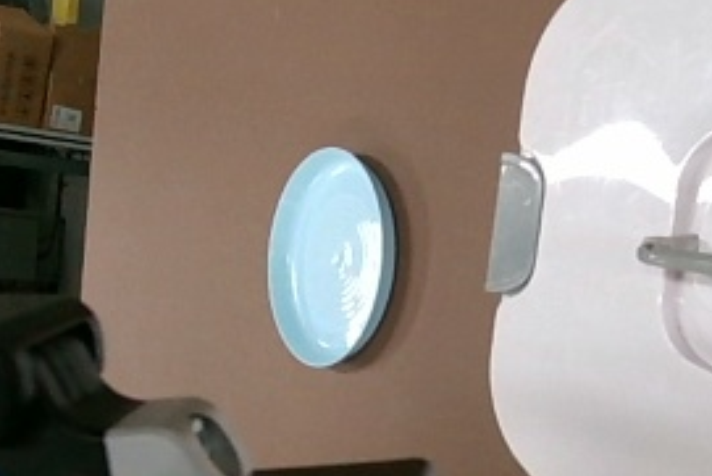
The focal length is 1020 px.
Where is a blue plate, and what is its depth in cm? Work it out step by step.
Pixel: (334, 227)
Opposite edges: (332, 148), (332, 364)
Apparent size = 364 - 148 = 216 px
True size ~ 18.3 cm
Distance from the camera = focal length * true size / apparent size = 1020 * 18.3 / 216 = 86.4 cm
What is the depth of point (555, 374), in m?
0.451
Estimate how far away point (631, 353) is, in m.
0.419
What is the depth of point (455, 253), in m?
0.759
